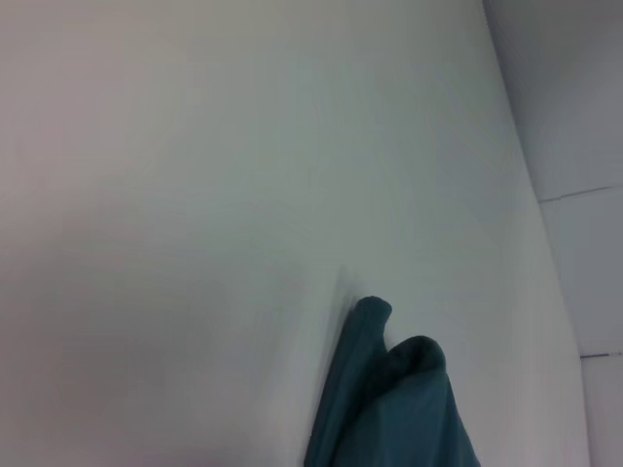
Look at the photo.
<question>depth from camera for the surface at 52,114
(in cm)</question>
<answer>13.5</answer>
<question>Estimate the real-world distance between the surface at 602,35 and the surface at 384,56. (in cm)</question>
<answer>60.0</answer>
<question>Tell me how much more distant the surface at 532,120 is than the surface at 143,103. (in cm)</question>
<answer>77.6</answer>
